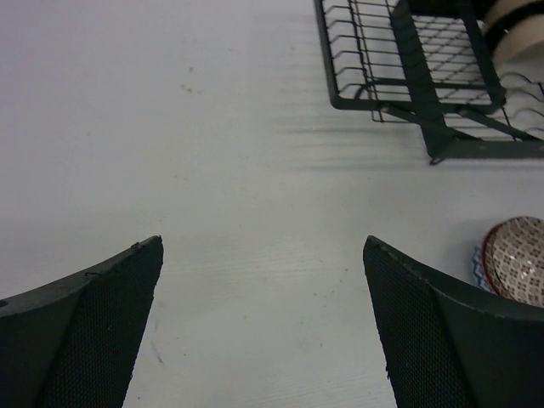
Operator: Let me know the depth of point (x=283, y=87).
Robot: It's roughly 0.490 m from the lens.
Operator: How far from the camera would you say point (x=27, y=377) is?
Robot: I'd say 0.070 m.
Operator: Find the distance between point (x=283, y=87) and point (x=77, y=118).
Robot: Close to 0.282 m.
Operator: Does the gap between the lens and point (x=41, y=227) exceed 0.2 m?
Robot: Yes.
